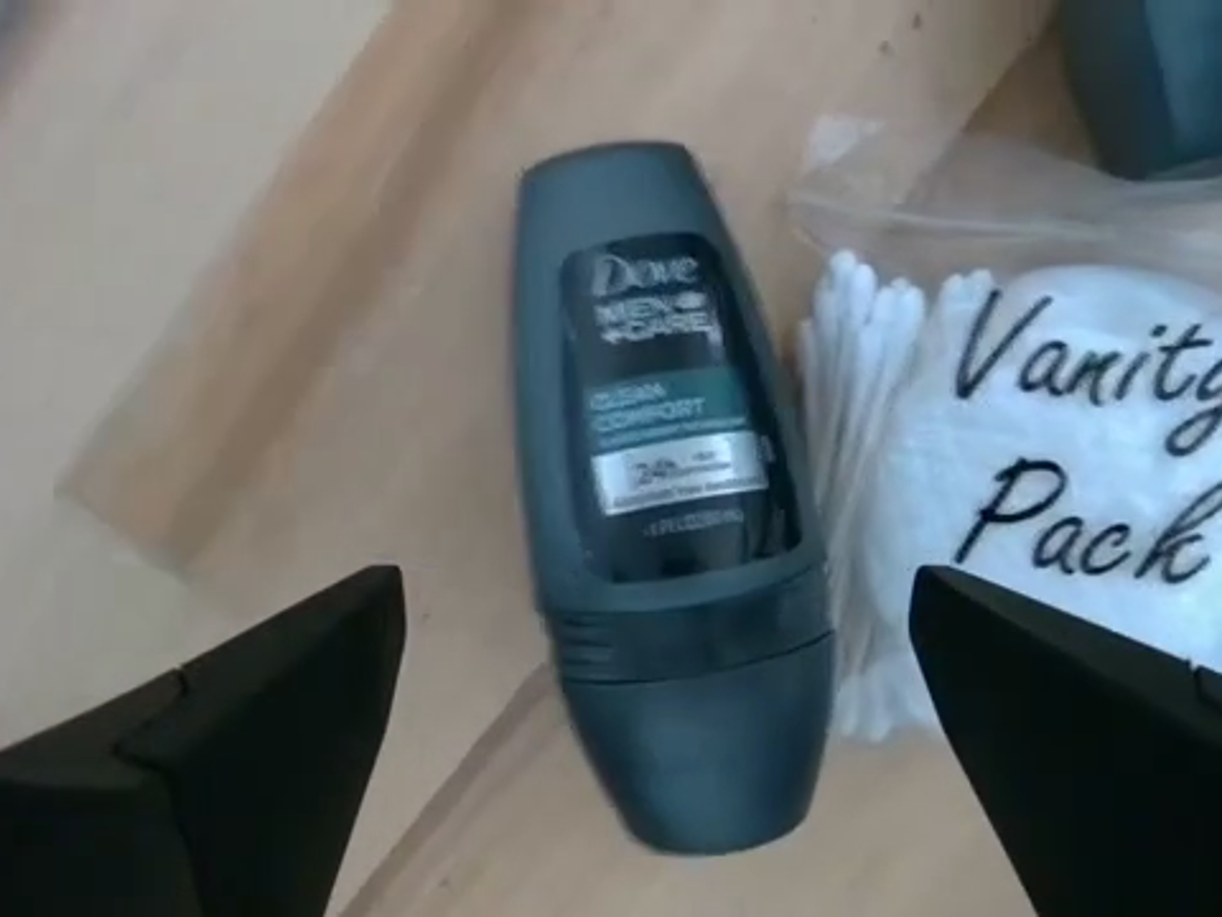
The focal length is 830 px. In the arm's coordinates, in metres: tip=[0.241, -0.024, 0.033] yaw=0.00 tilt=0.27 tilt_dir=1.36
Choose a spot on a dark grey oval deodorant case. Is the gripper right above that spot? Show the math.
Dark grey oval deodorant case: pixel (665, 485)
Where the gripper would land: (658, 596)
Offset right in the image ≈ 0.001 m
Offset up in the image ≈ 0.016 m
Image right, in the arm's axes = (cos(yaw), sin(yaw)) = (cos(0.00), sin(0.00)) = (1.000, 0.000)
Image up, in the arm's axes = (-sin(yaw), cos(yaw)) = (0.000, 1.000)
Move = offset right × image right + offset up × image up = 0.001 × (1.000, 0.000) + 0.016 × (0.000, 1.000) = (0.001, 0.016) m
Target = tip + move = (0.241, -0.024) + (0.001, 0.016) = (0.242, -0.008) m
Distance to move = √(0.001² + 0.016²) = 0.016 m
Lined up (within 0.02 m)? 0.016 < 0.02, so yes
